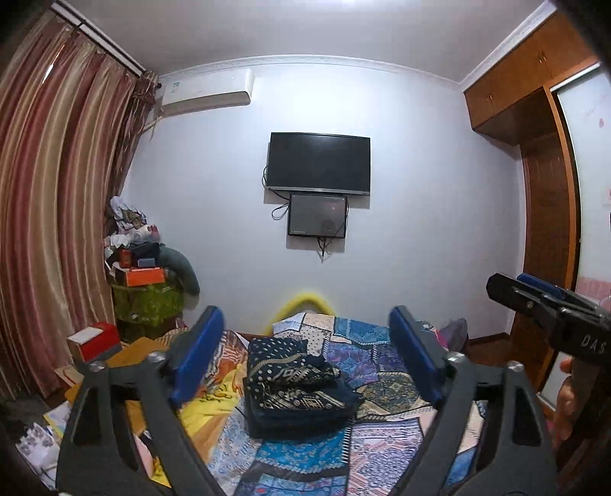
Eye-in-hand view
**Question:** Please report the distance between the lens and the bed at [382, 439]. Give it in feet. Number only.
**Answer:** 1.2

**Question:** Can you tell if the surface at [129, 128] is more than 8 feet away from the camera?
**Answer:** No.

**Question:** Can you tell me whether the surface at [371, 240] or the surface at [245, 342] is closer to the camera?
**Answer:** surface at [245, 342]

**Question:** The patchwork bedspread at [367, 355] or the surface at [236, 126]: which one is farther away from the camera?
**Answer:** surface at [236, 126]

